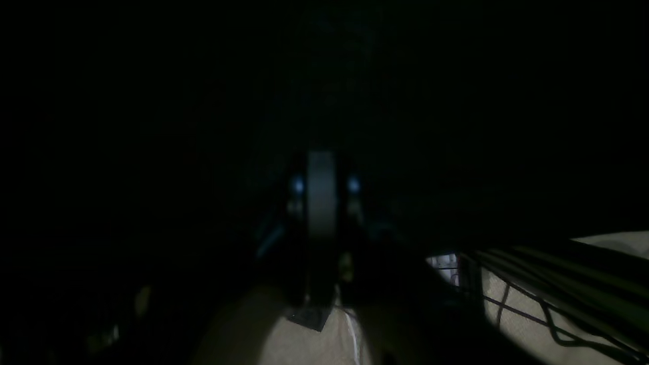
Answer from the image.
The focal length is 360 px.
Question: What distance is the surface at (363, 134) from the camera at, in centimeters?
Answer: Somewhere near 16.5 centimeters.

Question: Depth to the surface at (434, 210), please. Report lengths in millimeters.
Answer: 166 millimeters, roughly.

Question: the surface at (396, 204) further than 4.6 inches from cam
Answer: yep

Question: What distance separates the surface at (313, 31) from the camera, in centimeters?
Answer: Its depth is about 16.2 centimeters.

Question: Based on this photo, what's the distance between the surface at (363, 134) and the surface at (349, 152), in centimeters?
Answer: Close to 1.0 centimeters.

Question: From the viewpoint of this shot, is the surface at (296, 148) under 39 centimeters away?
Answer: yep

